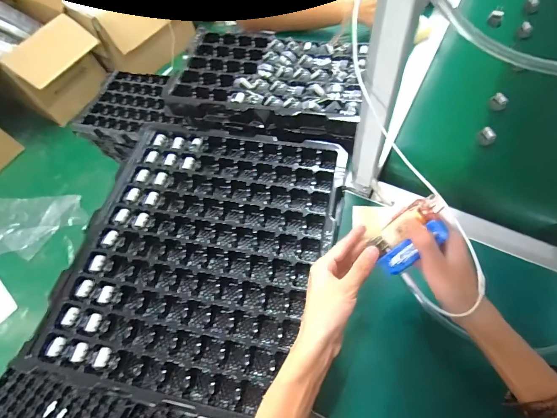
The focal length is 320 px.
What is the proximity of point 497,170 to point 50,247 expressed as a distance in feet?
5.418

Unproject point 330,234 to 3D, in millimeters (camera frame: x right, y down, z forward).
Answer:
(75, 36, 456)

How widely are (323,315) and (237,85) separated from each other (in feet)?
1.380

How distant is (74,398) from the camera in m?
0.974

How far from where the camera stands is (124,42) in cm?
165.0

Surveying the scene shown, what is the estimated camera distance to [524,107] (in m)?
0.525

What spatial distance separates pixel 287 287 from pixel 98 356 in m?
0.247

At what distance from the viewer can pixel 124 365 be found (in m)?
0.427

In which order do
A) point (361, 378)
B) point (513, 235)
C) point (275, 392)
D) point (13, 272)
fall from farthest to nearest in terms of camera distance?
point (13, 272)
point (513, 235)
point (361, 378)
point (275, 392)

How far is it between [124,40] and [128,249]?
153.1 cm

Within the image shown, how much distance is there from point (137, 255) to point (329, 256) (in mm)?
286

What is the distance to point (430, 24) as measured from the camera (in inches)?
25.57

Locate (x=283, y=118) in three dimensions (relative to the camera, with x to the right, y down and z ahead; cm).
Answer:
(1.0, -14.7, 52.5)

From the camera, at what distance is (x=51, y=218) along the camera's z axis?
1.484 m

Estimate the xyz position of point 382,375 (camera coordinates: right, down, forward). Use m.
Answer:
(0.132, 0.211, 0.400)

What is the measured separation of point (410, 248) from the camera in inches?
13.20

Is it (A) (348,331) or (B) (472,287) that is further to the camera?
(A) (348,331)

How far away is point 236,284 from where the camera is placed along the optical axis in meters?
0.458

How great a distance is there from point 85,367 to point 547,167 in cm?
73.9

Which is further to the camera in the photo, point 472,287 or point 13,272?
point 13,272

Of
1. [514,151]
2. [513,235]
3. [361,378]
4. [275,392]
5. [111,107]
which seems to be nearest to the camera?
[275,392]

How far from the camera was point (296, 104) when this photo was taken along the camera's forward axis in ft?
1.727
